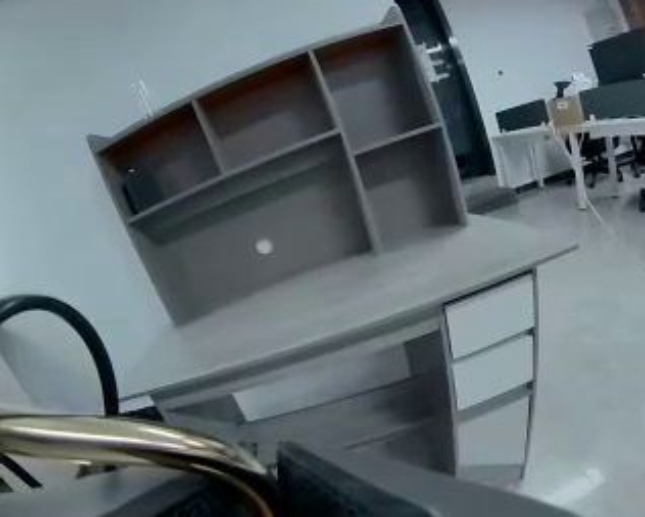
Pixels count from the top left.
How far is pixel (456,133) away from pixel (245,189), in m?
They're about 2.670 metres apart.
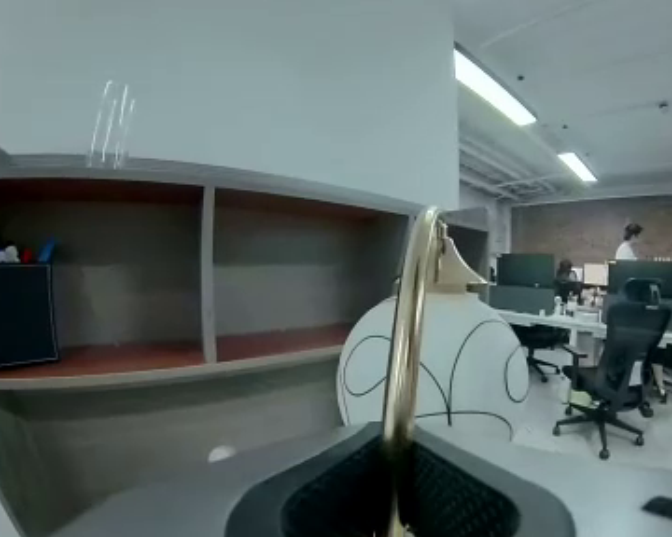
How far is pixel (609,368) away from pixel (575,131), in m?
They're about 2.476 metres apart.
